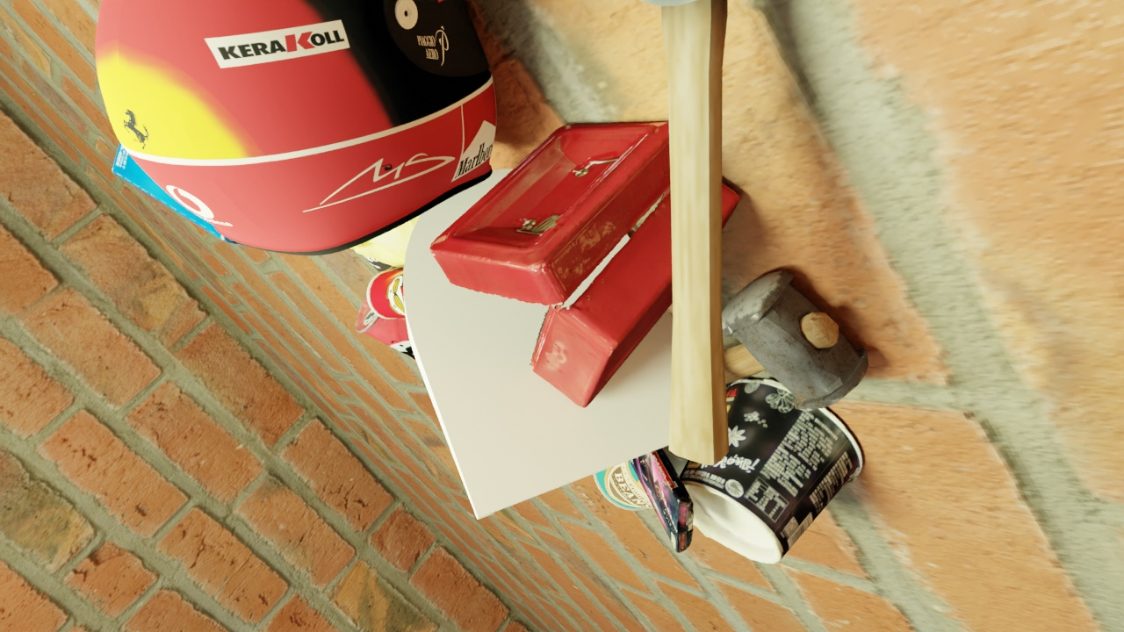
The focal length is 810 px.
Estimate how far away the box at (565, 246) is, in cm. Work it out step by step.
Opposite edges: (481, 293), (665, 122)
Actual size: about 17.3 cm
Size in the image = sqrt((665 - 481)^2 + (293 - 122)^2) = 251 px
Distance from the camera = focal length * actual size / size in the image = 810 * 17.3 / 251 = 55.8 cm
